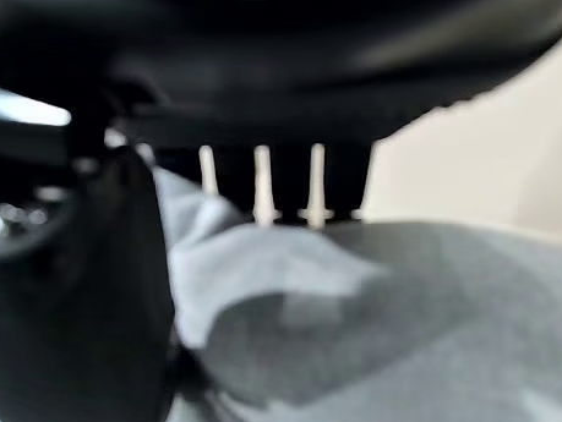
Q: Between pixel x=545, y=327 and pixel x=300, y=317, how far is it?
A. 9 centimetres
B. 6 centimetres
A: B
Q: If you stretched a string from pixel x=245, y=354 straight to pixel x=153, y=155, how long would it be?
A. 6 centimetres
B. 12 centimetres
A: A
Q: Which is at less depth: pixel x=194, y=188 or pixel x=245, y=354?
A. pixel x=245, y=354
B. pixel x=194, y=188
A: A
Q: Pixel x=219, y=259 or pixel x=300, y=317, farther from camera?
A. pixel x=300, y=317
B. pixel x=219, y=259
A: B
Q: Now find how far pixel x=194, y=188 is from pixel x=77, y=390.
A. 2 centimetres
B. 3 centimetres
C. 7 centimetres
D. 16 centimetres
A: C
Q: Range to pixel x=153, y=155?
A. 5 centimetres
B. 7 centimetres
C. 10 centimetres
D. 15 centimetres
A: C
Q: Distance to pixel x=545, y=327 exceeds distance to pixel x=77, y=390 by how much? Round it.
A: 2 centimetres
